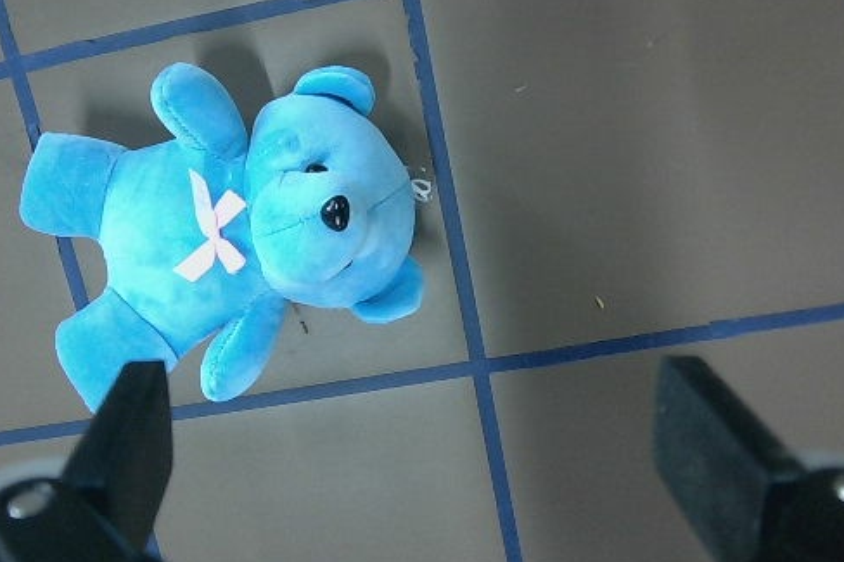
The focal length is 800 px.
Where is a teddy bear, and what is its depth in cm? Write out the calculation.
Location: (236, 227)
Edge pixels: (152, 85), (274, 341)
Size in the image = sqrt((274 - 152)**2 + (341 - 85)**2) = 284 px
Physical size ~ 15.2 cm
Depth = focal length * physical size / size in the image = 800 * 15.2 / 284 = 42.8 cm
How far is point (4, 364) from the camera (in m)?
0.508
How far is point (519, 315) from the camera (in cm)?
47.0
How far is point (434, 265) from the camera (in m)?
0.470
